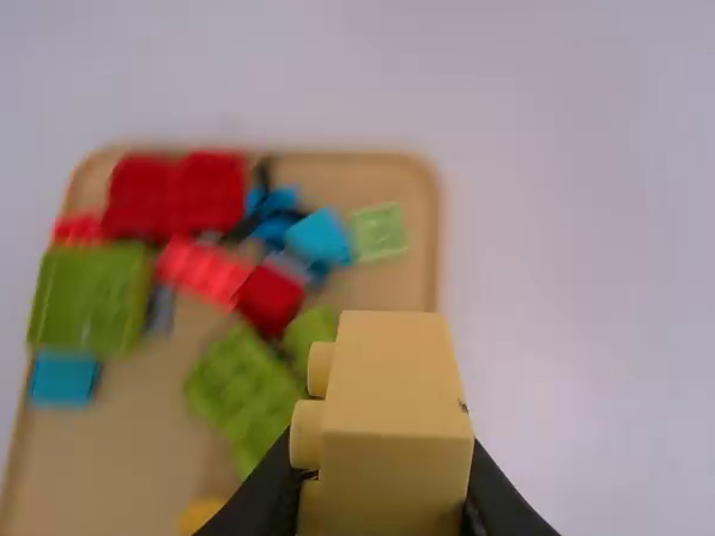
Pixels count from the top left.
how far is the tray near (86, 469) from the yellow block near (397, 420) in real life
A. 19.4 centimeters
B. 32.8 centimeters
B
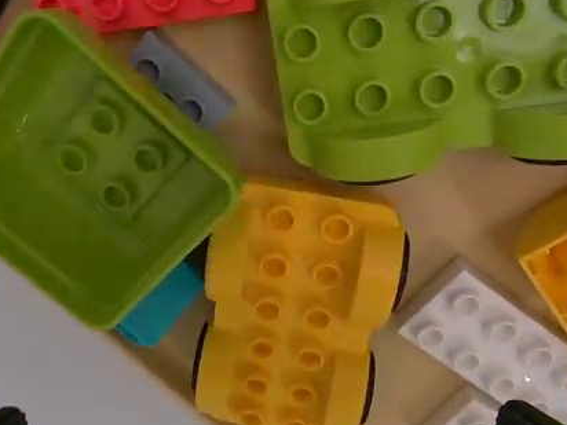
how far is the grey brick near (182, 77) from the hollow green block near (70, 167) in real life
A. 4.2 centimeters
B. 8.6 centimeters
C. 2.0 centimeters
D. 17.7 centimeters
A
